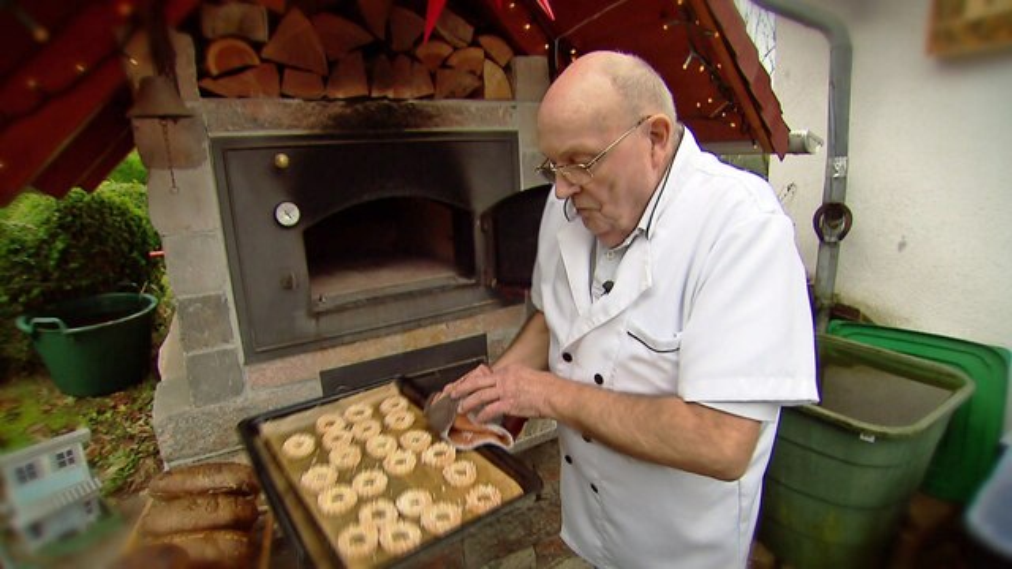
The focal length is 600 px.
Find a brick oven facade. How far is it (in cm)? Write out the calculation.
Position in the image: (212, 274)
Opposite edges: (155, 394), (541, 59)
Span in pixels = √((541 − 155)² + (394 − 59)²) = 511 px
Real span ≈ 146.0 cm
Depth = focal length × real span ÷ span in pixels = 600 × 146.0 ÷ 511 = 171.4 cm
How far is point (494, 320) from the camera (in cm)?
217.3
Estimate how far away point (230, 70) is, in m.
1.595
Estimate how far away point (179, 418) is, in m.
1.689
